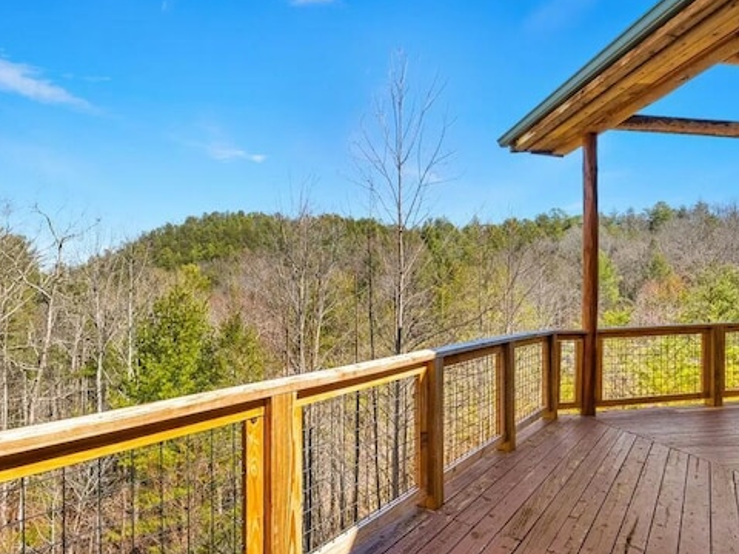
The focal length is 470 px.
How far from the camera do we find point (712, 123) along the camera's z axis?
4.56 meters

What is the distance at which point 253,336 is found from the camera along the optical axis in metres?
14.4

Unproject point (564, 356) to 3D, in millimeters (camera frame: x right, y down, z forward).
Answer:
(2225, 914, 5374)

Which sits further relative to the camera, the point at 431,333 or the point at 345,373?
the point at 431,333

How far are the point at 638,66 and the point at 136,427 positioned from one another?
374cm

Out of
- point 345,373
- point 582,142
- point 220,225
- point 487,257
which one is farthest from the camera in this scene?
point 220,225

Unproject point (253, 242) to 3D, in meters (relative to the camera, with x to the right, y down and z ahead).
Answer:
(-4.08, -1.20, 16.34)

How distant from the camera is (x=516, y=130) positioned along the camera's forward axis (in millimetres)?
4589

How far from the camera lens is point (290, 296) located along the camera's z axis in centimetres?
1344

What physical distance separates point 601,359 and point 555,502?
2.63m

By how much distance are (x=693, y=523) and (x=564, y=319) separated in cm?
1408

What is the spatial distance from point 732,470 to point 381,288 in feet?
30.9

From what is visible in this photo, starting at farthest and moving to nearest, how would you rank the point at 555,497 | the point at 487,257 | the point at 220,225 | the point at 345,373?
1. the point at 220,225
2. the point at 487,257
3. the point at 555,497
4. the point at 345,373

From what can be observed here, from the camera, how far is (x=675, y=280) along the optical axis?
659 inches

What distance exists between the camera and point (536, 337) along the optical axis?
14.2 ft

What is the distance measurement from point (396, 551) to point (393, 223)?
299 inches

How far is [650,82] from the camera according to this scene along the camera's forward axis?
3618 millimetres

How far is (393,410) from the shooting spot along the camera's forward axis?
27.8 feet

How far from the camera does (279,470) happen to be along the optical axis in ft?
5.85

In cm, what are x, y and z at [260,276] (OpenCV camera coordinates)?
(-354, -1, 1514)

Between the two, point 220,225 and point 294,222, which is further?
point 220,225

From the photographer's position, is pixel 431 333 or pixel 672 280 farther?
pixel 672 280

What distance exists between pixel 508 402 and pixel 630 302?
15582 mm
